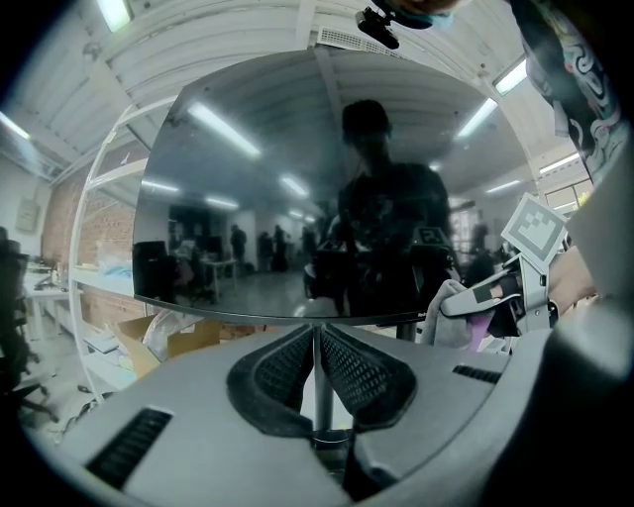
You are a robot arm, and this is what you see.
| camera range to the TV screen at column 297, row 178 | 7.9 inches. |
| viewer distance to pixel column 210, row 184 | 8.4 inches. |
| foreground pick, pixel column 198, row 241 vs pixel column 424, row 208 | Pixel column 424, row 208. |
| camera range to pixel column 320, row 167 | 7.8 inches. |
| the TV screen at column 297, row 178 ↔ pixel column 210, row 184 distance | 6.1 inches. |
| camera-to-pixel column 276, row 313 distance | 8.3 inches. |
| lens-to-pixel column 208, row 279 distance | 8.7 inches. |
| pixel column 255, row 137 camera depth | 8.0 inches. |
